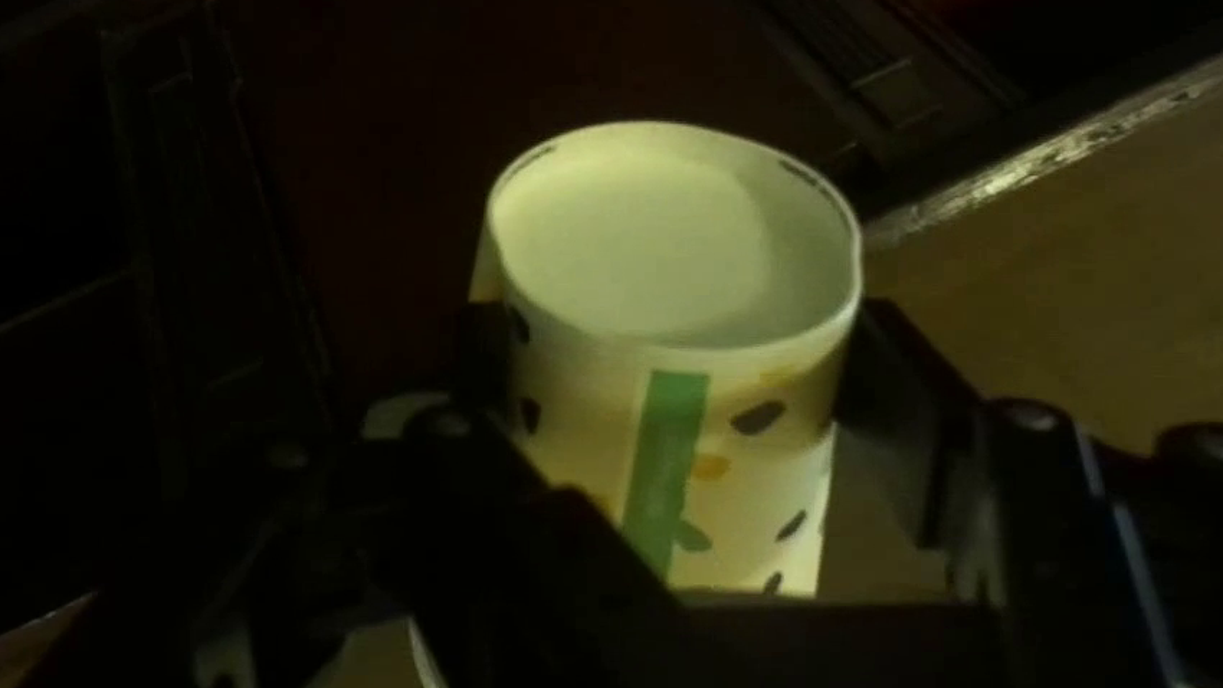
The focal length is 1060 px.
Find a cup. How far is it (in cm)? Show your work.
Position in the image: (672, 238)
Opposite edges: (512, 329), (837, 382)
Apparent span = sqrt((837 - 512)^2 + (382 - 329)^2) = 329 px
Physical span: about 4.8 cm
Distance from the camera = focal length * physical span / apparent span = 1060 * 4.8 / 329 = 15.5 cm
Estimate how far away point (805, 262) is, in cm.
15.7
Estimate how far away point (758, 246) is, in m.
0.159
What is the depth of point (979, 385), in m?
0.323
